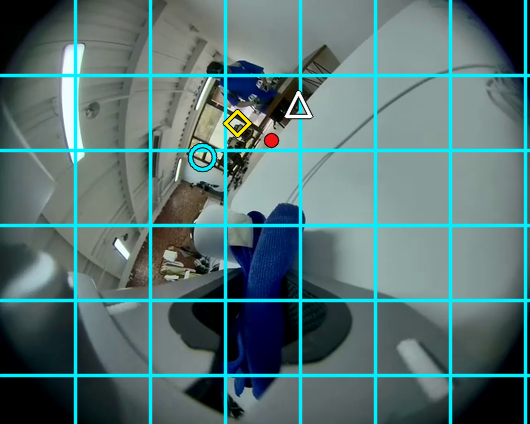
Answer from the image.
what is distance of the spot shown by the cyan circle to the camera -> It's 5.0 m away.
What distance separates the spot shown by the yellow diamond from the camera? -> It's roughly 4.2 m from the lens.
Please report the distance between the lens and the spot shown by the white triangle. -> Looks like 2.0 m.
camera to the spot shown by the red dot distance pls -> It's 3.2 m away.
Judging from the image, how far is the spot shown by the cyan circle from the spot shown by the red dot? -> About 3.4 m.
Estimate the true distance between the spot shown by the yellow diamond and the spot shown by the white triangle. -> Looks like 3.1 m.
